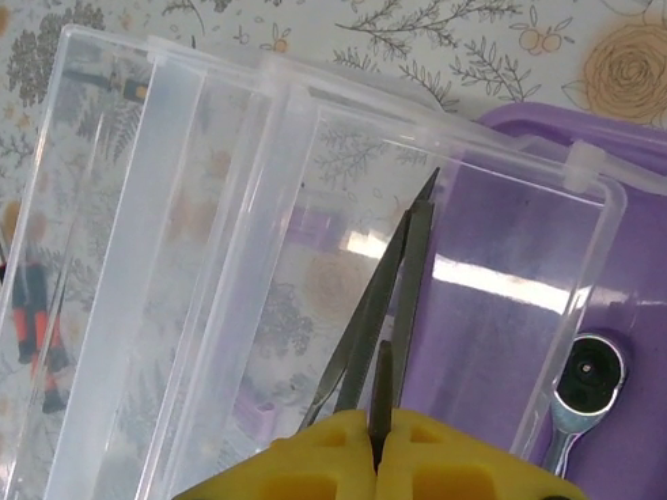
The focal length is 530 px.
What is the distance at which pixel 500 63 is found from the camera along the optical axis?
0.239m

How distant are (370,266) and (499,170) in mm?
123

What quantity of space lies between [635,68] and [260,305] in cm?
17.7

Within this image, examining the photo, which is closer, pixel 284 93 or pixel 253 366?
pixel 284 93

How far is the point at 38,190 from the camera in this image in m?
0.224

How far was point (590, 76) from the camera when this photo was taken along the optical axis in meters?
0.216

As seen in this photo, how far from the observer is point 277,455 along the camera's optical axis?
0.075 metres

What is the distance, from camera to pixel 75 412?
20.4 centimetres

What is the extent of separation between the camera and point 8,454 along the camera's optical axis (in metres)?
0.248

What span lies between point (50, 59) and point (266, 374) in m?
0.353

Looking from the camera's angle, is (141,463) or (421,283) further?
(141,463)

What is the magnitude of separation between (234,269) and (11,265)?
0.420 ft

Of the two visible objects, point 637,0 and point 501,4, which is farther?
point 501,4

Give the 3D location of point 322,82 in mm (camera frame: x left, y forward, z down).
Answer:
(3, 149, -47)

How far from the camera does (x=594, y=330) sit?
204mm

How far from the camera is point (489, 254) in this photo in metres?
0.163

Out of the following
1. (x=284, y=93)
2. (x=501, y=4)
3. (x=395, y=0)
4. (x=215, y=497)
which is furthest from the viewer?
(x=395, y=0)

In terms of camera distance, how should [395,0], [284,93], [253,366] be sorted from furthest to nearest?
[253,366] > [395,0] > [284,93]

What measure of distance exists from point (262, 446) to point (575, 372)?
18.8cm

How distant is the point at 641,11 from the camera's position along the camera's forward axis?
0.673 ft

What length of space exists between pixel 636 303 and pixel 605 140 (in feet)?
0.281

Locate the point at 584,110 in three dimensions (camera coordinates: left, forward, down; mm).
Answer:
(-107, 217, -59)

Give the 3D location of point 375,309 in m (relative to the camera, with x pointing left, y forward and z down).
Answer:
(-0.015, 0.183, 0.020)
